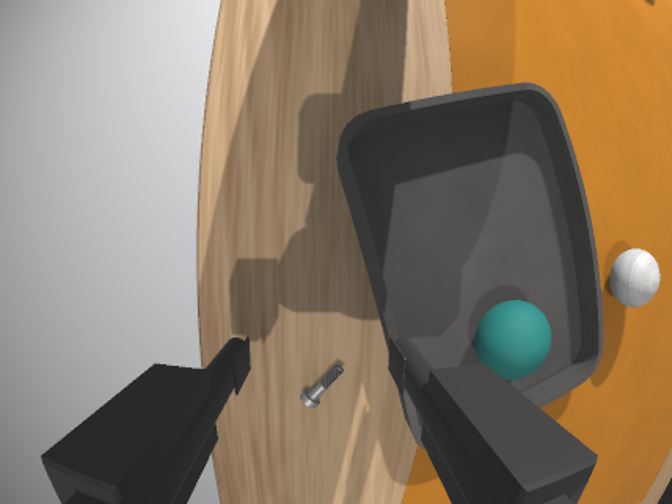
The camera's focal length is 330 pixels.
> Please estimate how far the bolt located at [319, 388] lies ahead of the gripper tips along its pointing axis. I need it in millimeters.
Something like 17 mm.
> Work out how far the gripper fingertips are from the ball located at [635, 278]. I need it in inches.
7.9 in, roughly.
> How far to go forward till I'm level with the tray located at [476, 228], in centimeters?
It's 2.1 cm.
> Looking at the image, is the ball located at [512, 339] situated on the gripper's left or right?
Right, I think.
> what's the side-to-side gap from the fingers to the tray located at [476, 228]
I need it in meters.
Maybe 0.087 m to the right.
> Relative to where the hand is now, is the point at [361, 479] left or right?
I'm going with right.
